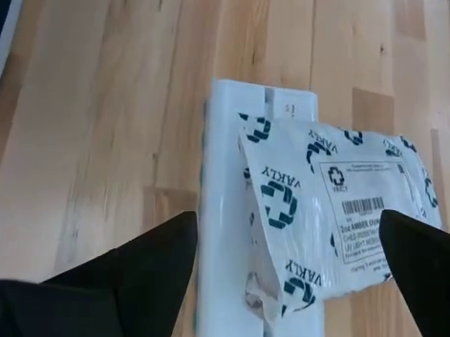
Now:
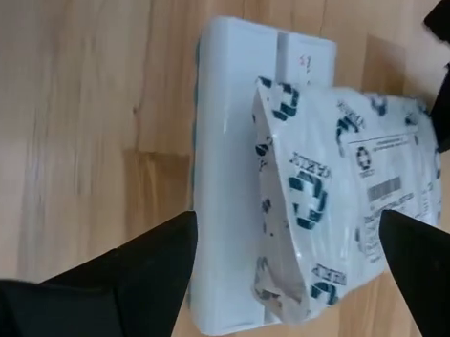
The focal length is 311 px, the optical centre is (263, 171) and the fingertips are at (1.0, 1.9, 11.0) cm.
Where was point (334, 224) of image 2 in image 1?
[307, 227]
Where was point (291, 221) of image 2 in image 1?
[264, 221]
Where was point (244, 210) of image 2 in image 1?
[238, 231]
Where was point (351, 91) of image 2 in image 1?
[324, 124]
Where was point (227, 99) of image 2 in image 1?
[224, 140]
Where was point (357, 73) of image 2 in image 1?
[347, 121]
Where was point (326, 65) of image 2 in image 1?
[309, 111]
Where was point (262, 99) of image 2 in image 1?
[238, 128]
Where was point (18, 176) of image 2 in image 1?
[59, 214]
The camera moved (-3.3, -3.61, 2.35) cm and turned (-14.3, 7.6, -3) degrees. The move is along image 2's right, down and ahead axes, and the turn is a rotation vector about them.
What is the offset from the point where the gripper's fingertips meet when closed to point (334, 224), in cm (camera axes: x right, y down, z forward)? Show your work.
Match in image 1: (307, 227)
Lens distortion: small
Corrected for the turn = (307, 227) rotated by (14.3, -7.6, 3) degrees = (264, 150)
Parallax in y = 150 − 224 = -74 px
Pixels from centre = 150 − 171 = -21 px
Depth = (focal length × move down − pixels from centre × move ahead) / parallax = (311 × (-3.61) − (-21) × 2.35) / (-74) = (-1122.71 − (-49.35)) / (-74) = -1073.36 / (-74) = 14.5 cm
Right of the camera = (x − centre x) × depth / focal length = (334 − 263) × 14.5 / 311 = 3.3 cm
Down from the camera = (y − centre y) × depth / focal length = (224 − 171) × 14.5 / 311 = 2.5 cm
Offset = (right, down, depth) − fingertips = (3.3, 2.5, 14.5) − (1.0, 1.9, 11.0) = (2.3, 0.6, 3.5) cm
Between the fingers? no
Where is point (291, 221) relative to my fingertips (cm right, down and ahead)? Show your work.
Match in image 1: (264, 221)
Lens distortion: small
Corrected for the turn = (264, 221) rotated by (14.3, -7.6, 3) degrees = (222, 142)
Parallax in y = 142 − 221 = -79 px
Pixels from centre = 142 − 171 = -29 px
Depth = (focal length × move down − pixels from centre × move ahead) / parallax = (311 × (-3.61) − (-29) × 2.35) / (-79) = (-1122.71 − (-68.15)) / (-79) = -1054.56 / (-79) = 13.3 cm
Right of the camera = (x − centre x) × depth / focal length = (291 − 263) × 13.3 / 311 = 1.2 cm
Down from the camera = (y − centre y) × depth / focal length = (221 − 171) × 13.3 / 311 = 2.1 cm
Offset = (right, down, depth) − fingertips = (1.2, 2.1, 13.3) − (1.0, 1.9, 11.0) = (0.2, 0.2, 2.3) cm
Between the fingers? no
